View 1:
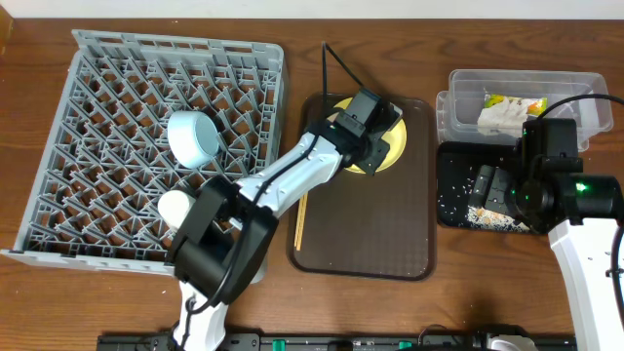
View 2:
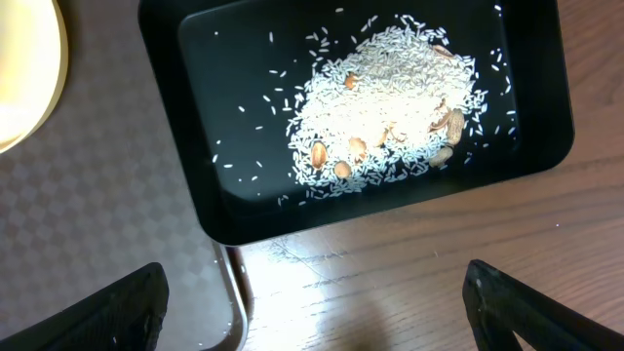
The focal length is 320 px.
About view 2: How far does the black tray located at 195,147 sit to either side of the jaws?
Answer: left: 8.8 cm
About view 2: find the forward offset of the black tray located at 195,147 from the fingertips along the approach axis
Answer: 15.6 cm
